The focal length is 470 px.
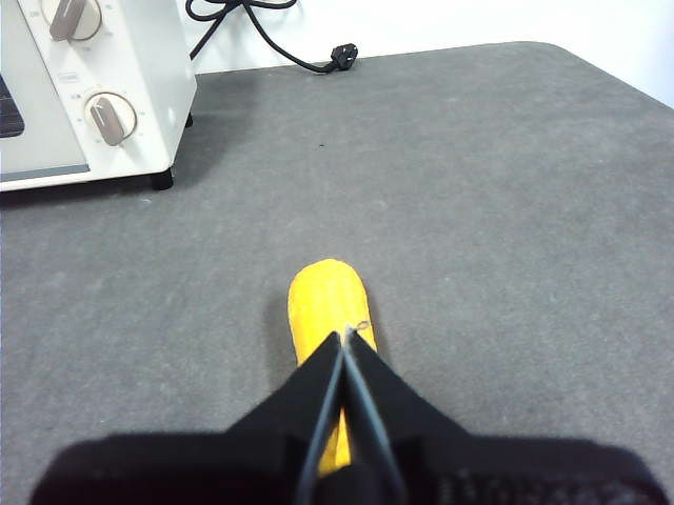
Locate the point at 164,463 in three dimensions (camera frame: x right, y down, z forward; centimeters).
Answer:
(-2.0, 2.4, 5.3)

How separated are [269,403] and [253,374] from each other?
18.5 cm

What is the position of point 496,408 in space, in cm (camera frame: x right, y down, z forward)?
(7.6, 8.0, 24.0)

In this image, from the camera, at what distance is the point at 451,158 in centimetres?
45.4

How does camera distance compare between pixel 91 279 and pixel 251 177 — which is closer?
pixel 91 279

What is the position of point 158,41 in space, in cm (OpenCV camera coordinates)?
(-16.0, -18.0, 41.0)

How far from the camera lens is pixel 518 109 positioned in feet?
1.757

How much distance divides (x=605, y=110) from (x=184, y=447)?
580 millimetres

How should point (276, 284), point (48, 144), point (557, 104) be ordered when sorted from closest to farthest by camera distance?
point (276, 284)
point (48, 144)
point (557, 104)

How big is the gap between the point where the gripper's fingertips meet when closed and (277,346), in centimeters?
15.4

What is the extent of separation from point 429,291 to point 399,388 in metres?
0.219

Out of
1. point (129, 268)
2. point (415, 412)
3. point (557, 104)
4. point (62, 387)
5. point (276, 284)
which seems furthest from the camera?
point (557, 104)

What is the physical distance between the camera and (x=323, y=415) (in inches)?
3.52

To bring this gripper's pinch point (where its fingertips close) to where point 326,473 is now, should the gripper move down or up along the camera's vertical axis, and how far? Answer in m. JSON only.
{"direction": "down", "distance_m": 0.022}

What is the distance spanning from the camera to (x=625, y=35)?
760mm

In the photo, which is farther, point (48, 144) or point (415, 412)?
point (48, 144)

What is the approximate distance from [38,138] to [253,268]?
20.3 cm

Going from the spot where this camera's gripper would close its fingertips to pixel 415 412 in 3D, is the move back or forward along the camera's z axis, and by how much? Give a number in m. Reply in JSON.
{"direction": "back", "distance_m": 0.048}

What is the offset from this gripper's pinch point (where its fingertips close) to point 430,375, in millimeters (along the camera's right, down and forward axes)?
(46, 42, 124)

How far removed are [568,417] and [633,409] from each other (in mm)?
33

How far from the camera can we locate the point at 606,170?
1.376ft

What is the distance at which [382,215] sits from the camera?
0.384 m

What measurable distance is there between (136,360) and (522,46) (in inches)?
27.64

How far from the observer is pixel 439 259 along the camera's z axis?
1.102 ft

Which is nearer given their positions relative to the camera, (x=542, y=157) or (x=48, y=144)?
(x=48, y=144)

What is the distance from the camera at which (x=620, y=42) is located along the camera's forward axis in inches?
30.17

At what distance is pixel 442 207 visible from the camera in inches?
15.26
